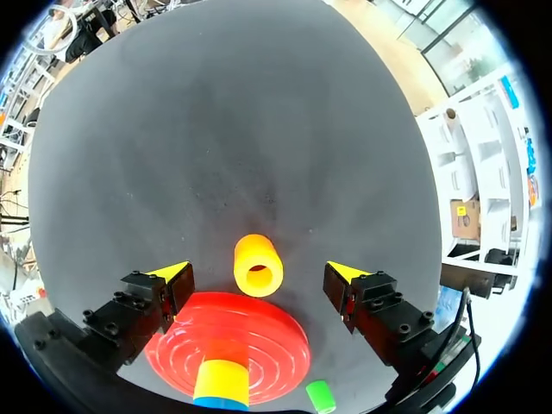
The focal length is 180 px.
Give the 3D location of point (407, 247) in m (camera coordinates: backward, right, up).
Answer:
(-0.162, 0.168, -0.055)

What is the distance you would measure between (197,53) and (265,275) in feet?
0.76

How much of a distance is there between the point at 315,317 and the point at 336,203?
114 millimetres

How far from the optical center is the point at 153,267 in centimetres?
13.5

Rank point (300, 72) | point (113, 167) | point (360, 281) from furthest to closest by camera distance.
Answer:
point (300, 72) → point (113, 167) → point (360, 281)

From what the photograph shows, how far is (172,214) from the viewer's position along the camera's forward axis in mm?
140

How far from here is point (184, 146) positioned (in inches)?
5.64

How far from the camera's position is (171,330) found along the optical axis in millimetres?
111

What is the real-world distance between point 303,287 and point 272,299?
0.03 meters

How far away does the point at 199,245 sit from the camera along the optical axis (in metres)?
0.14

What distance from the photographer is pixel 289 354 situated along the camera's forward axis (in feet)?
0.39

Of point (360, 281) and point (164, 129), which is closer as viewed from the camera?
point (360, 281)

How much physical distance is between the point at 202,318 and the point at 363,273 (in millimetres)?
120

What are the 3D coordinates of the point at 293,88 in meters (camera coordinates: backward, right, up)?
(-0.156, 0.028, 0.113)

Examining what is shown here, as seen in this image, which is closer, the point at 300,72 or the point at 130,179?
the point at 130,179

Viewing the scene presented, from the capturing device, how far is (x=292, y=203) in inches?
5.91

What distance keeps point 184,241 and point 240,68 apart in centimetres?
17.7

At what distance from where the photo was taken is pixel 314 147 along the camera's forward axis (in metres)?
0.15

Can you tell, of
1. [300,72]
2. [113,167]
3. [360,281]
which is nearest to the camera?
[360,281]

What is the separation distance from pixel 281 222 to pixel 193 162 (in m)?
0.09

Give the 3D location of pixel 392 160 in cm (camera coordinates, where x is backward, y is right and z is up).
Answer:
(-16.3, 14.0, 4.5)

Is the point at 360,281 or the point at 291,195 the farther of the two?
the point at 291,195

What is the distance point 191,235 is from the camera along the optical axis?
0.14m
